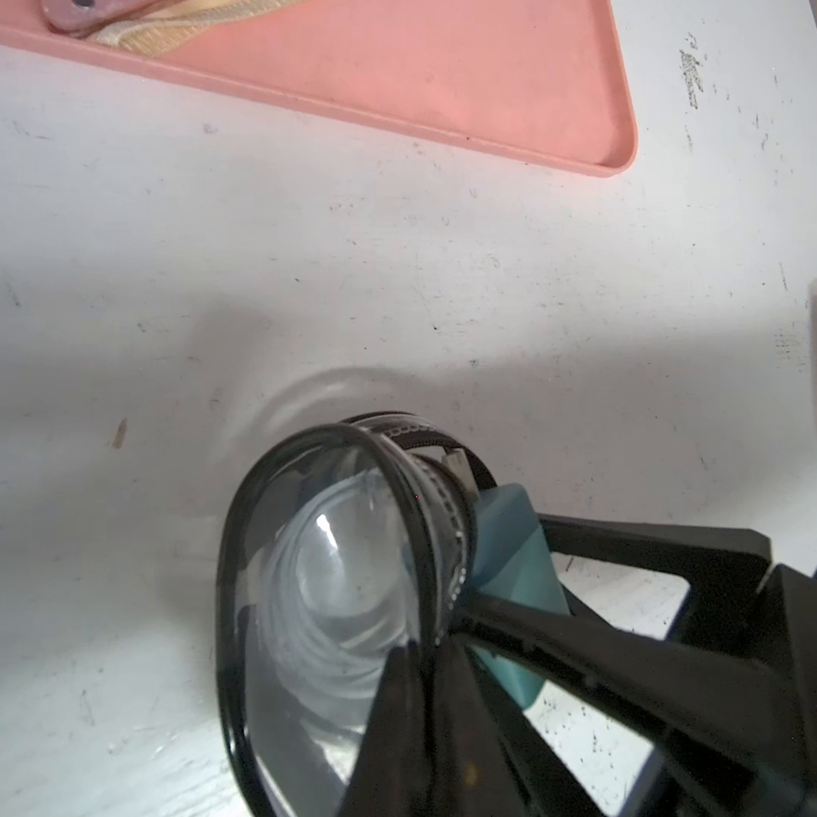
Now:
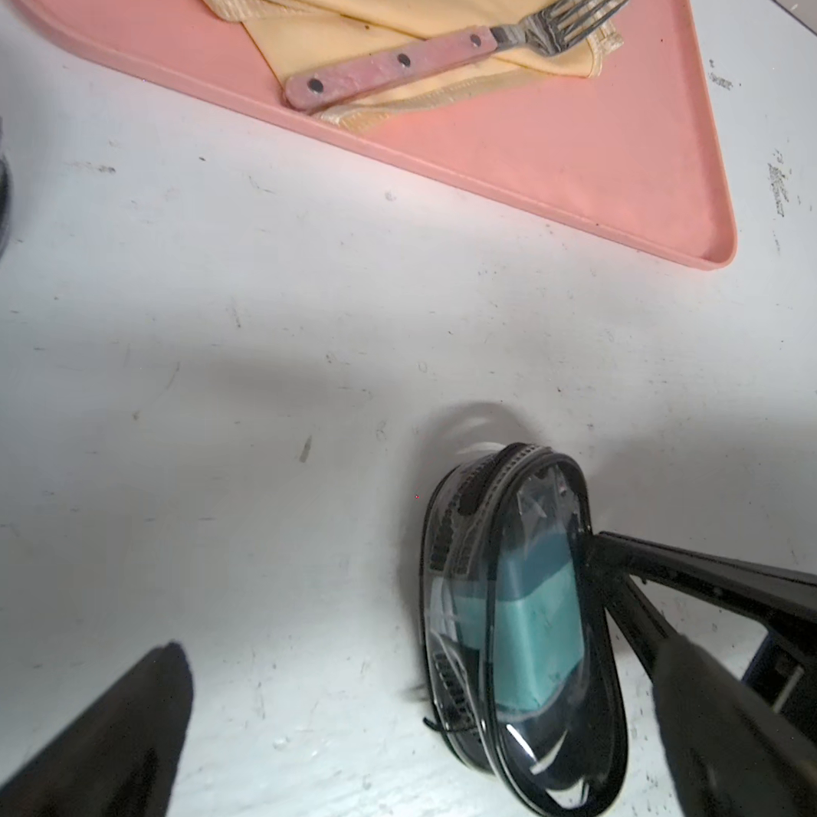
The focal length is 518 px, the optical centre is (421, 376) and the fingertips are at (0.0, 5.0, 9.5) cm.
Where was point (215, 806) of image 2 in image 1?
out of view
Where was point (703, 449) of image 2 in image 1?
[605, 369]
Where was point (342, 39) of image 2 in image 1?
out of view
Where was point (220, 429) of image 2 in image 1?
[3, 426]
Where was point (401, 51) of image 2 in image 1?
out of view
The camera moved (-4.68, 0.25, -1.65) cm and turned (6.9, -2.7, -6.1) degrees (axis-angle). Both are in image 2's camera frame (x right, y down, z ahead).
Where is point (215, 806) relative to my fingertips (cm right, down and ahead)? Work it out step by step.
Same point in image 1: out of view, so can't triangulate
Estimated depth ≈ 13.9 cm
Right of the camera ≈ -5.5 cm
Down from the camera ≈ 10.8 cm
Offset = (right, down, depth) − fingertips = (-5.5, 10.8, 13.9) − (0.0, 5.0, 9.5) = (-5.5, 5.8, 4.4) cm
Is that point where the fingertips would close? no
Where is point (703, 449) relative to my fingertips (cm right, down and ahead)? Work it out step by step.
Same point in image 1: (605, 369)
Lens distortion: small
Corrected for the turn = (605, 369) rotated by (-6.9, 2.7, 6.1) degrees = (631, 453)
Parallax in x = 631 − 703 = -72 px
Pixels from centre = 631 − 421 = 210 px
Depth = (focal length × move right − pixels from centre × move ahead) / parallax = (518 × (-4.68) − 210 × (-1.65)) / (-72) = (-2424.24 − (-346.5)) / (-72) = -2077.74 / (-72) = 28.9 cm
Right of the camera ≈ 15.8 cm
Down from the camera ≈ 3.8 cm
Offset = (right, down, depth) − fingertips = (15.8, 3.8, 28.9) − (0.0, 5.0, 9.5) = (15.8, -1.2, 19.4) cm
Is that point where the fingertips would close? no
